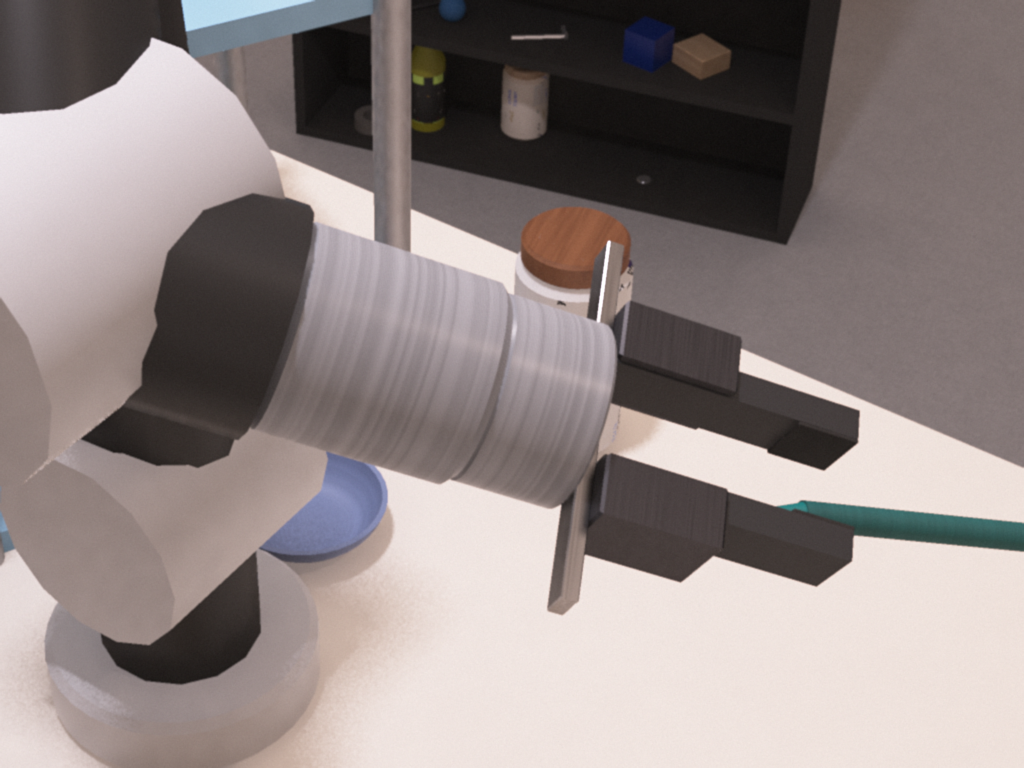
1. Of the surface at x=305, y=691 and the surface at x=665, y=494, which lies nearer to the camera?
the surface at x=665, y=494
2. Along the viewing direction, how far away is the surface at x=821, y=406?
~64.4 cm
3. Estimate the true distance between the surface at x=305, y=691 and the surface at x=47, y=44.
~43.4 cm
4. Tell me how far into the scene the surface at x=621, y=631 sits, measured from the camera.
~97.4 cm
5. Work out whether the surface at x=27, y=582 or the surface at x=755, y=35 is the more distant one.
the surface at x=755, y=35
6. What's the depth of the surface at x=47, y=44 in this frame?
~55.5 cm
7. Any idea how far the surface at x=621, y=631 is from the surface at x=27, y=582?
~30.4 cm
